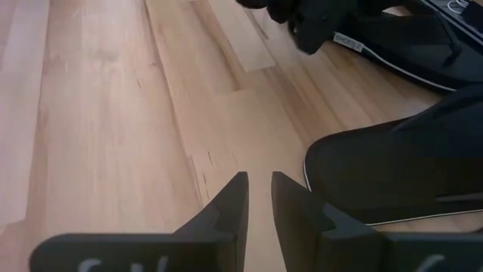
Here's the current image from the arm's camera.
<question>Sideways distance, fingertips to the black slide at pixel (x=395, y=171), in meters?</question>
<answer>Should be 0.122 m to the right.</answer>
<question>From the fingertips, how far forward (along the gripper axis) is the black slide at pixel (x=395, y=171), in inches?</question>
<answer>That'd be 3.6 in.</answer>
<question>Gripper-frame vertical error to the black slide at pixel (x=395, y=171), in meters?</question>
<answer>It's 0.045 m down in the gripper's frame.</answer>
